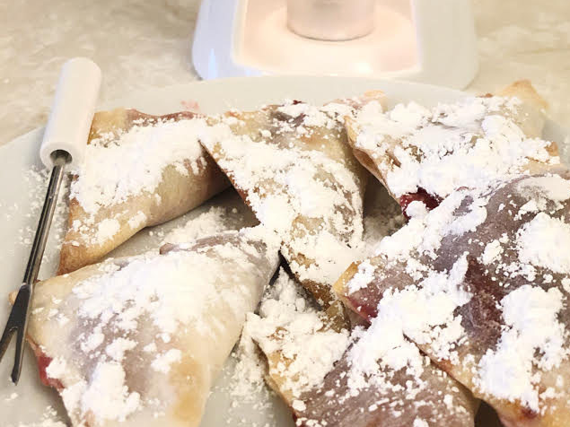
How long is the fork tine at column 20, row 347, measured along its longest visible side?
It's 0.023 m long.

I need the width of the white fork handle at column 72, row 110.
Best guess: 0.016 m.

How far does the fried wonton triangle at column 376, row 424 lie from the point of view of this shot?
The depth is 0.336 m.

